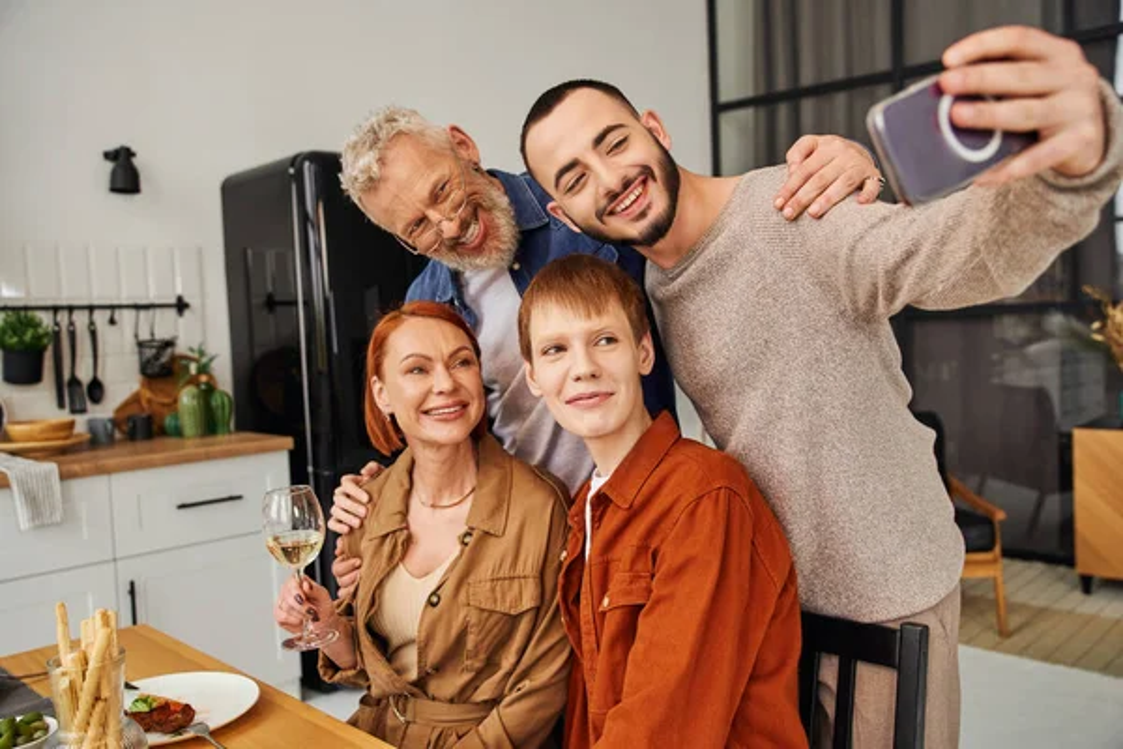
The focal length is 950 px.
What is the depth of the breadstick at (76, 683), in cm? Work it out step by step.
Edges: (81, 648), (72, 718)
Physical size ≈ 8.3 cm
Size in pixels = sqrt((81 - 72)^2 + (718 - 648)^2) = 71 px
Depth = focal length * physical size / size in pixels = 950 * 8.3 / 71 = 111.1 cm
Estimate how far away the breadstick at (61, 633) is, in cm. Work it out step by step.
Edges: (59, 601), (65, 663)
Physical size ≈ 7.7 cm
Size in pixels = sqrt((65 - 59)^2 + (663 - 601)^2) = 62 px
Depth = focal length * physical size / size in pixels = 950 * 7.7 / 62 = 118.0 cm
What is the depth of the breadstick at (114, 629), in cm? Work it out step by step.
Edges: (112, 610), (116, 655)
Physical size ≈ 5.5 cm
Size in pixels = sqrt((116 - 112)^2 + (655 - 610)^2) = 45 px
Depth = focal length * physical size / size in pixels = 950 * 5.5 / 45 = 116.1 cm
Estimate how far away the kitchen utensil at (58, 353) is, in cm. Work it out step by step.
Edges: (55, 309), (61, 409)
Physical size ≈ 36.1 cm
Size in pixels = sqrt((61 - 55)^2 + (409 - 309)^2) = 100 px
Depth = focal length * physical size / size in pixels = 950 * 36.1 / 100 = 342.9 cm
